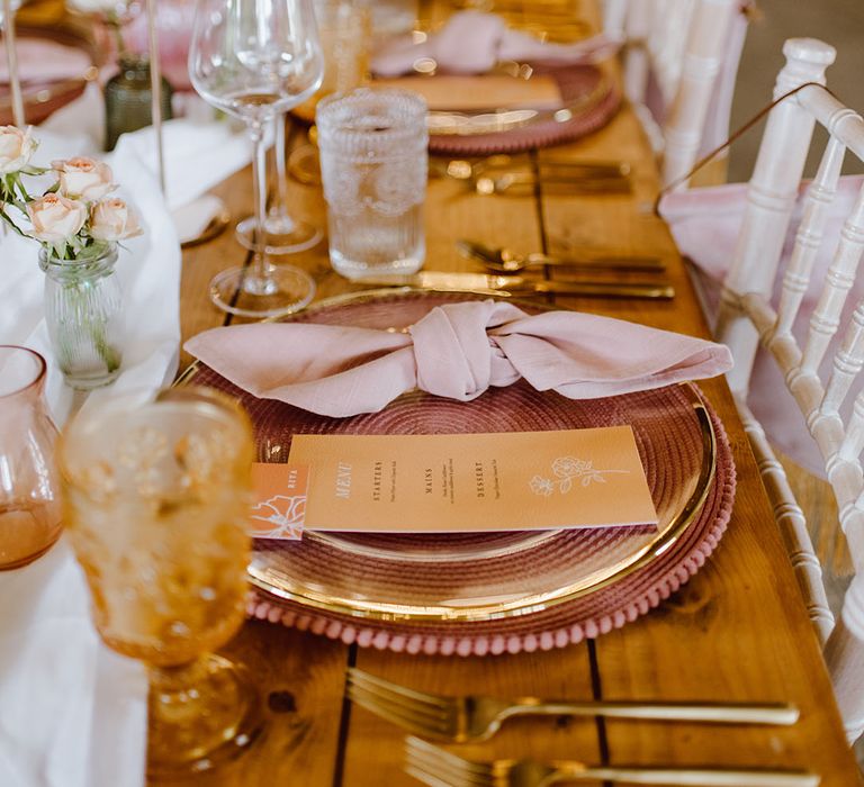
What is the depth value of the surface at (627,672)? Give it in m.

0.776 meters.

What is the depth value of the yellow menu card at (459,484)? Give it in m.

0.859 meters.

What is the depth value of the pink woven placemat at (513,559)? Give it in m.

0.814 meters.

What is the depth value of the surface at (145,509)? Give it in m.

0.656 meters.

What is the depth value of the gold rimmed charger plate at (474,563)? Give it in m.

0.811 meters.

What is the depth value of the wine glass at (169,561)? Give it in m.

0.671 meters.

